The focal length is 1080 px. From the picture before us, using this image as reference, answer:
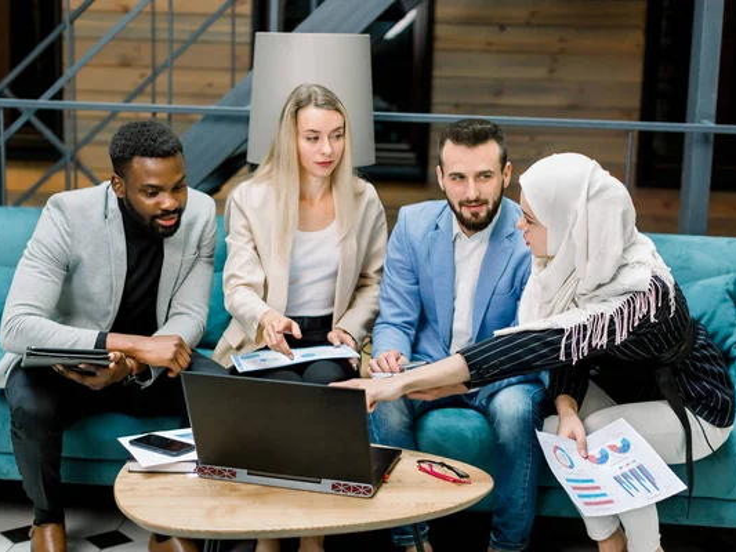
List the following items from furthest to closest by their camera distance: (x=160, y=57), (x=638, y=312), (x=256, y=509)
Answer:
(x=160, y=57) > (x=638, y=312) > (x=256, y=509)

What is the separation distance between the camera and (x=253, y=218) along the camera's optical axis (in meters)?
3.13

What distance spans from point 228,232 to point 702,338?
54.9 inches

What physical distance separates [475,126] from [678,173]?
4201mm

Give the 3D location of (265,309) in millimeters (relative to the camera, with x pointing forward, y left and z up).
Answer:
(2991, 282, -93)

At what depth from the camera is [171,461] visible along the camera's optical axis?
2.24 metres

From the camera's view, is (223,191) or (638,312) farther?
(223,191)

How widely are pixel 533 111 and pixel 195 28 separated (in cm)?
209

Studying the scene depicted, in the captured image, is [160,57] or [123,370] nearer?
[123,370]

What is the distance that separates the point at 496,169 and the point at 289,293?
71cm

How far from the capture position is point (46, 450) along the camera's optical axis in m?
2.72

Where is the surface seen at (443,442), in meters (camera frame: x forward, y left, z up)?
(2.79, -0.20, -0.43)

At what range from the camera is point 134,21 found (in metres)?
6.33

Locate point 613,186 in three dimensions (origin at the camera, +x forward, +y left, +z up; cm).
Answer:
(241, -55, 20)

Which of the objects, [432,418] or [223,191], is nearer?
[432,418]

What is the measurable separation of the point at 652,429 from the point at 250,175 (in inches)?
56.1

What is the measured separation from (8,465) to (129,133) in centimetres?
97

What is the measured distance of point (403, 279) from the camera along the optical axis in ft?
9.93

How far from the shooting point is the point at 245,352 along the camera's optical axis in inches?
122

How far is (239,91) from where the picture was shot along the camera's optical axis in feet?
13.3

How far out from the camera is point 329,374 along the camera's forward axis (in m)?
2.93

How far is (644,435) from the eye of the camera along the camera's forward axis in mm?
2573

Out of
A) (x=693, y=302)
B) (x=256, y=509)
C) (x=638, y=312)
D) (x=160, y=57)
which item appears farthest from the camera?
(x=160, y=57)
